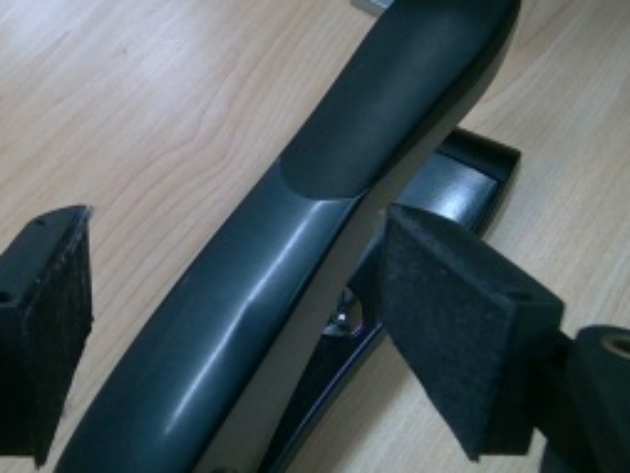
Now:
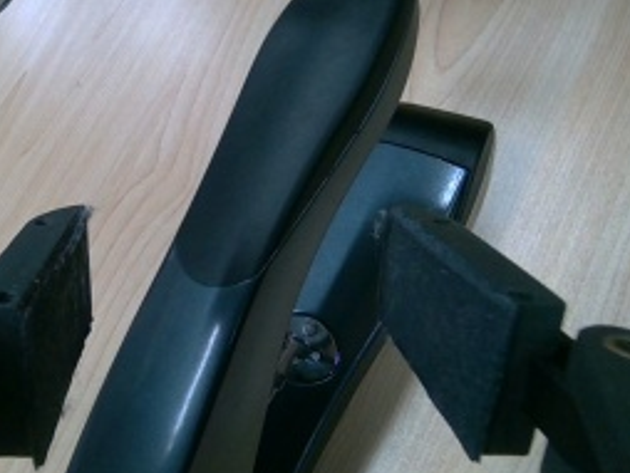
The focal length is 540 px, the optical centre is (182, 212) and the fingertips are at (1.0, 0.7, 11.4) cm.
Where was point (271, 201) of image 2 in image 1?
[381, 135]
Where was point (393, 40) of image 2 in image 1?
[499, 36]
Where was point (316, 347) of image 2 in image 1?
[344, 308]
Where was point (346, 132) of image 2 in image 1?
[448, 100]
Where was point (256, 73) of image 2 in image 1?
[374, 37]
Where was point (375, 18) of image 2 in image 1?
[490, 13]
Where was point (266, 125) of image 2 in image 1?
[382, 74]
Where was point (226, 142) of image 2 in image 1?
[343, 84]
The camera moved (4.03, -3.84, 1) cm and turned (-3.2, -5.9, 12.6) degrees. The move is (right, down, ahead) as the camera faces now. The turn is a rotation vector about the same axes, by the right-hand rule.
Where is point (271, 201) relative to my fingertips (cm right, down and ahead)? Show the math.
In image 1: (381, 135)
Lens distortion: small
With the camera's turn undone = (381, 135) rotated by (3.2, 5.9, -12.6) degrees = (423, 50)
Shift in x = 423 - 271 = 152 px
Pixels from centre = 423 - 182 = 241 px
Depth = (focal length * move right - pixels from centre * move ahead) / shift = (540 * 4.03 - 241 * 1) / 152 = (2176.2 - 241) / 152 = 1935.2 / 152 = 12.7 cm
Right of the camera = (x - centre x) * depth / focal length = (271 - 182) * 12.7 / 540 = 2.1 cm
Down from the camera = (y - centre y) * depth / focal length = (201 - 212) * 12.7 / 540 = -0.3 cm
Offset = (right, down, depth) - fingertips = (2.1, -0.3, 12.7) - (1.0, 0.7, 11.4) = (1.1, -1.0, 1.3) cm
Between the fingers? no
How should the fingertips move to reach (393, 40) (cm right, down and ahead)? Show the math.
In image 1: (499, 36)
Lens distortion: small
With the camera's turn undone = (499, 36) rotated by (3.2, 5.9, -12.6) degrees = (532, -89)
Shift in x = 532 - 393 = 139 px
Pixels from centre = 532 - 182 = 350 px
Depth = (focal length * move right - pixels from centre * move ahead) / shift = (540 * 4.03 - 350 * 1) / 139 = (2176.2 - 350) / 139 = 1826.2 / 139 = 13.1 cm
Right of the camera = (x - centre x) * depth / focal length = (393 - 182) * 13.1 / 540 = 5.1 cm
Down from the camera = (y - centre y) * depth / focal length = (40 - 212) * 13.1 / 540 = -4.2 cm
Offset = (right, down, depth) - fingertips = (5.1, -4.2, 13.1) - (1.0, 0.7, 11.4) = (4.1, -4.9, 1.7) cm
Between the fingers? no
